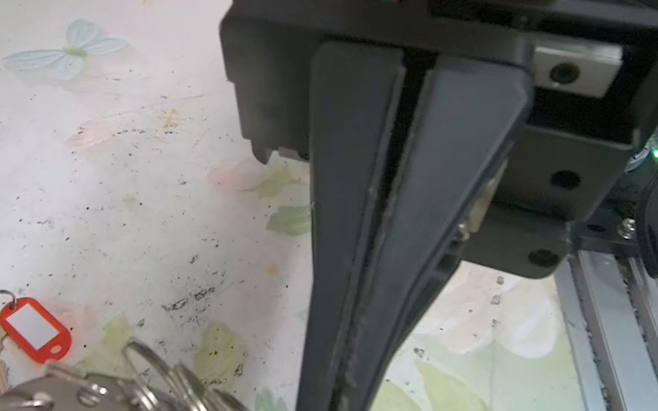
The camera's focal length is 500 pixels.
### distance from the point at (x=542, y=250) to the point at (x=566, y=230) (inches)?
About 0.3 in

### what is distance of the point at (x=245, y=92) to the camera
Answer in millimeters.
About 137 mm

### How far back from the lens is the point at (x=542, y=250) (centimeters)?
About 14.5 cm

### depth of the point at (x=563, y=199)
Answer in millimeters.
About 139 mm

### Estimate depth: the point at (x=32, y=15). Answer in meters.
About 0.519 m

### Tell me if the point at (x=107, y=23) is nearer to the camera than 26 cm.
No

